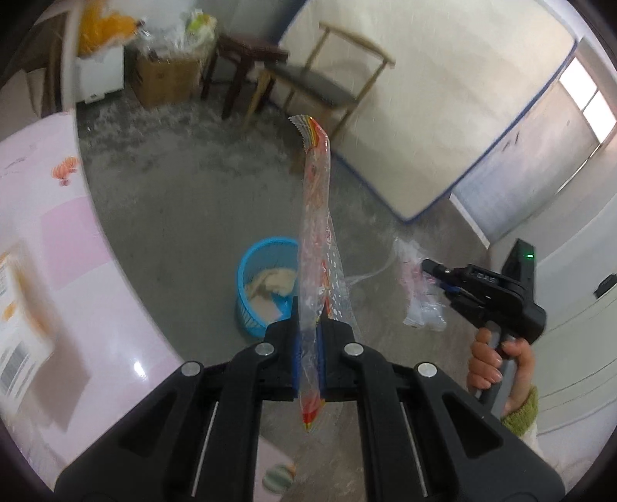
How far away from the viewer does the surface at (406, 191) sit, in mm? 1248 mm
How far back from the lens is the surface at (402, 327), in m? 0.912 m
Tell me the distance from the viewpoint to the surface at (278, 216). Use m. 0.920 m
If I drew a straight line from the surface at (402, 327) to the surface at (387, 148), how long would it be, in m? 0.926 m
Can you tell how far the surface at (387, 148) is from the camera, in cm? 118.5 cm
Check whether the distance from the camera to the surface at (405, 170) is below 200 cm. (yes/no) yes
